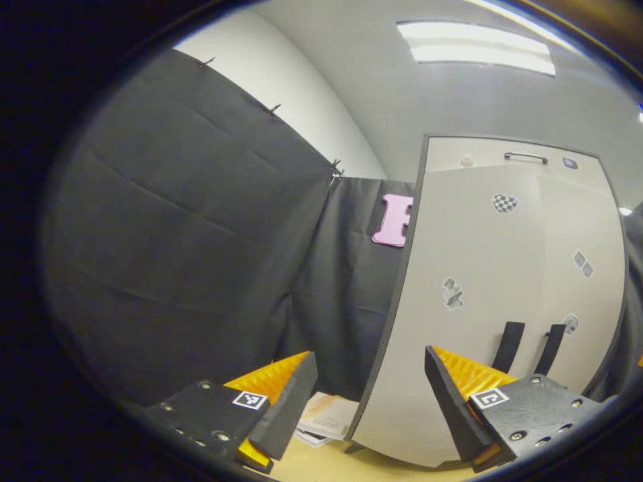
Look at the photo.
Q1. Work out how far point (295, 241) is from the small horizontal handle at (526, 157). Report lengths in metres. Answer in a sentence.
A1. The vector from point (295, 241) to the small horizontal handle at (526, 157) has a length of 1.061 meters.

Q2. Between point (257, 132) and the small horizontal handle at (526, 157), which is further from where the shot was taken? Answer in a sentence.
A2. Of the small horizontal handle at (526, 157) and point (257, 132), the one with the larger depth is point (257, 132).

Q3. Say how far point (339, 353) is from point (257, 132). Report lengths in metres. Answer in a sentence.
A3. The actual distance between point (339, 353) and point (257, 132) is close to 1.311 meters.

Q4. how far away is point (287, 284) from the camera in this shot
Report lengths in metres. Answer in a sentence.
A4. The estimated depth of point (287, 284) from the camera is 1.072 meters.

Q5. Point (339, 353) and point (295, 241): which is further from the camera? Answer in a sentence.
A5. Of the pair point (339, 353) and point (295, 241), the one farther out is point (295, 241).

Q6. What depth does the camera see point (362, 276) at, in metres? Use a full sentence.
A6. The distance between the camera and point (362, 276) comes out to 1.009 meters.

